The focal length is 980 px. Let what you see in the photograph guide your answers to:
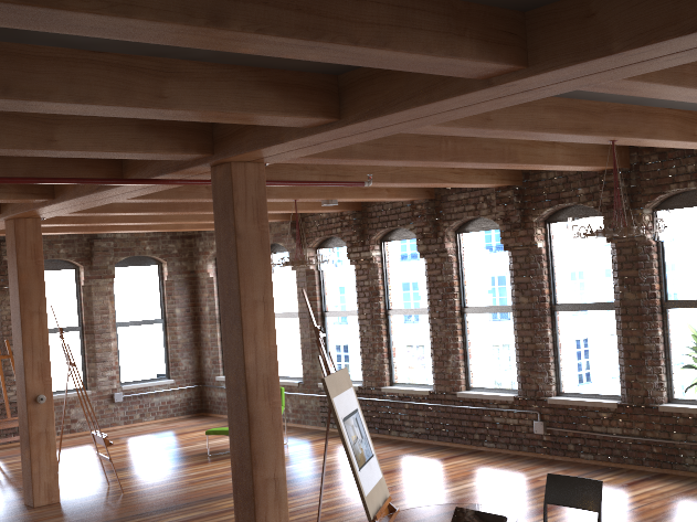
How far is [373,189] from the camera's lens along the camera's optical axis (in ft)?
38.3

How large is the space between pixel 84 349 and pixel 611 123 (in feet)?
36.2

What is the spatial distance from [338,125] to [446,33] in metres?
1.60

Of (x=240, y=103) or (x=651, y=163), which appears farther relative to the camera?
(x=651, y=163)

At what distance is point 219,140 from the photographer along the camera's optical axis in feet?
22.6

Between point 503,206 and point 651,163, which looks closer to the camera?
point 651,163

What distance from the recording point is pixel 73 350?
16.0 m

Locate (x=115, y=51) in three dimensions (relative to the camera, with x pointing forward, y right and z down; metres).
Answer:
(4.90, -1.15, -1.04)

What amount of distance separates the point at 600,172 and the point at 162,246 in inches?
353

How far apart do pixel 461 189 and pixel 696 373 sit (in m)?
3.66

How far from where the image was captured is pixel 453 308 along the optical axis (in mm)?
12227

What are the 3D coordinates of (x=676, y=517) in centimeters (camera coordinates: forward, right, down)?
(811, 275, 215)

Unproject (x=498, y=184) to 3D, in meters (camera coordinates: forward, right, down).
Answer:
(10.88, 1.68, -0.85)

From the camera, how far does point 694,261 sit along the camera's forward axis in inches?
381

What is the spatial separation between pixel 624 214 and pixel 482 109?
2.22m

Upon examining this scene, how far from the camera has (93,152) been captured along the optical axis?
6455mm

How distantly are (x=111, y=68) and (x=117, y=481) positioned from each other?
7.69m

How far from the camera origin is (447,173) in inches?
409

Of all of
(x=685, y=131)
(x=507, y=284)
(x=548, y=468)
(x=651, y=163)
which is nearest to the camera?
(x=685, y=131)

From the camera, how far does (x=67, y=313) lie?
16.0 m

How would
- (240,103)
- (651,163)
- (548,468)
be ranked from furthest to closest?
1. (548,468)
2. (651,163)
3. (240,103)

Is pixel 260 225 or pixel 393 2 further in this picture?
pixel 260 225

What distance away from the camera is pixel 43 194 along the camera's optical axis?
362 inches
